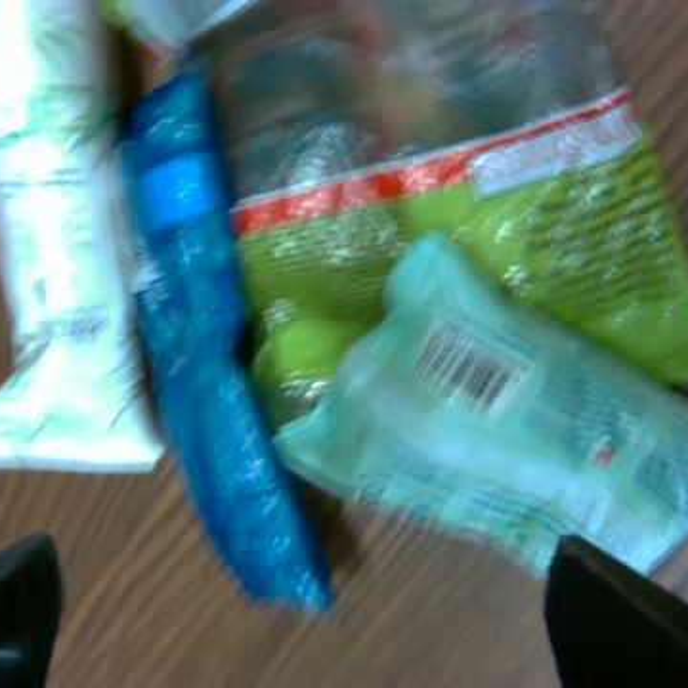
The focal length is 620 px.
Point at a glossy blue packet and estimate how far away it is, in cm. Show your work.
Position in the image: (188, 278)
Endpoints: (145, 100), (271, 601)
Apparent size = sqrt((271 - 145)^2 + (601 - 100)^2) = 517 px
True size: about 17.3 cm
Depth = focal length * true size / apparent size = 620 * 17.3 / 517 = 20.7 cm
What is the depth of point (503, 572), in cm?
22.6
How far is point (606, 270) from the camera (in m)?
0.179
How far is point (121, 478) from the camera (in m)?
0.265
